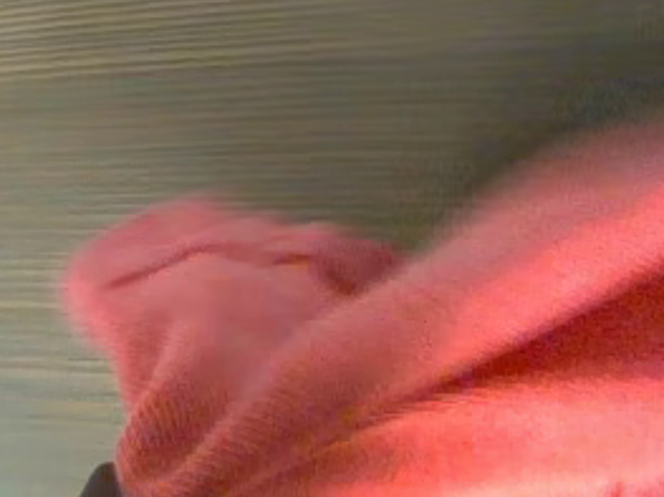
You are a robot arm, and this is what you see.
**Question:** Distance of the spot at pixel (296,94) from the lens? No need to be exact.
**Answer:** The spot at pixel (296,94) lies at roughly 9in from the camera.

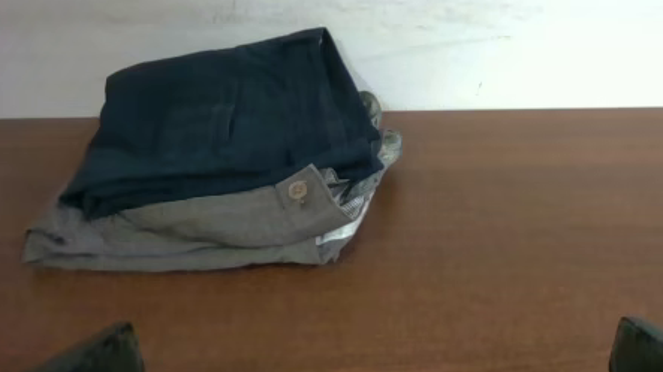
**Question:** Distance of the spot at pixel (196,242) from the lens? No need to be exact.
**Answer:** The spot at pixel (196,242) lies at roughly 15in from the camera.

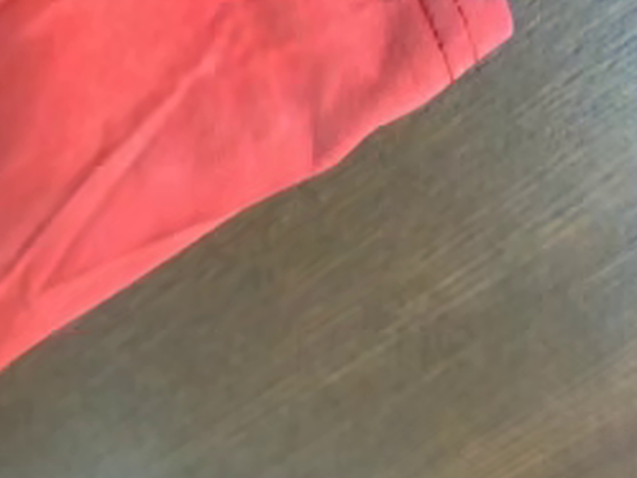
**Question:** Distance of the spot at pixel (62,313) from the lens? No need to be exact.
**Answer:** The spot at pixel (62,313) lies at roughly 9in from the camera.

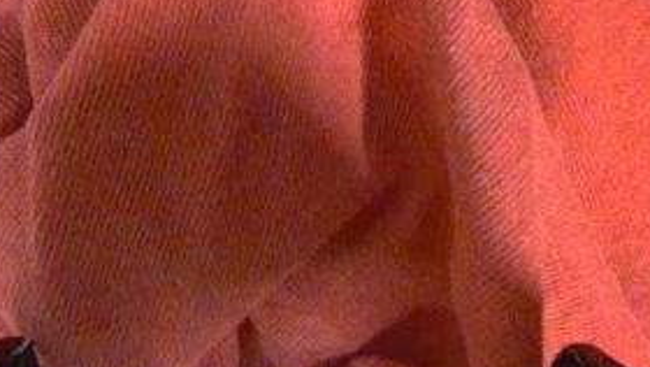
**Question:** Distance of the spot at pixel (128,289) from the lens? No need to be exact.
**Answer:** The spot at pixel (128,289) lies at roughly 4in from the camera.

